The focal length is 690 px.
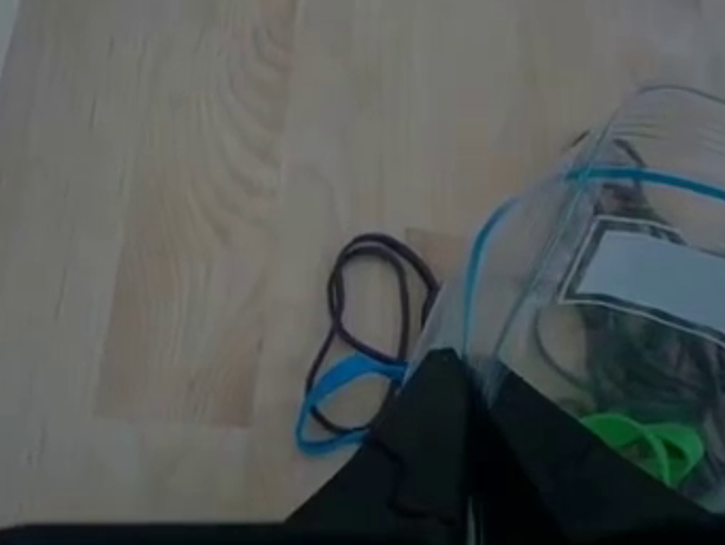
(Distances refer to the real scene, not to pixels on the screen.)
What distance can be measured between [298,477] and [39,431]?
0.230 ft

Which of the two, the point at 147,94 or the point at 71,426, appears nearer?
the point at 71,426

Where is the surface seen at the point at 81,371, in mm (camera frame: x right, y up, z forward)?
(-77, -27, 192)

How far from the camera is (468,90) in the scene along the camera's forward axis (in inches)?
9.77

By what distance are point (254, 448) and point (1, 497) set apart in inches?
2.54

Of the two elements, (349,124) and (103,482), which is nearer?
(103,482)

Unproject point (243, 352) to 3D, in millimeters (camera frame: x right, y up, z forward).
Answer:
(-34, -23, 203)

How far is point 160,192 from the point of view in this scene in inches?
8.36

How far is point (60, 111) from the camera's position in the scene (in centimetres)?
21.3

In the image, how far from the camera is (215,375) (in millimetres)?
200

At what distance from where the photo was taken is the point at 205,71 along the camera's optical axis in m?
0.228

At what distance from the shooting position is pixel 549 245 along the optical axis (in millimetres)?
235

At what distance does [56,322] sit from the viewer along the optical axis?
195mm

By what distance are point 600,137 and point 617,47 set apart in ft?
0.145

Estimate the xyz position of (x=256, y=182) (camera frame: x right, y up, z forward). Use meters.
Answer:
(-0.033, 0.028, 0.220)

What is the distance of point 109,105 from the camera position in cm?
21.7

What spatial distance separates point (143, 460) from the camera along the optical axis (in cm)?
18.9

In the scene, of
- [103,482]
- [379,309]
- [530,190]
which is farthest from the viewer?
[530,190]

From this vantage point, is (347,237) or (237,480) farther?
(347,237)

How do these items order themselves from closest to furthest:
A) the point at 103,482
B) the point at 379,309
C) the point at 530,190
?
the point at 103,482
the point at 379,309
the point at 530,190

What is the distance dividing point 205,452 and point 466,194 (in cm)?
11.8

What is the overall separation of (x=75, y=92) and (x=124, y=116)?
1.6 centimetres

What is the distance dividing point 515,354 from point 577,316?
0.087 feet
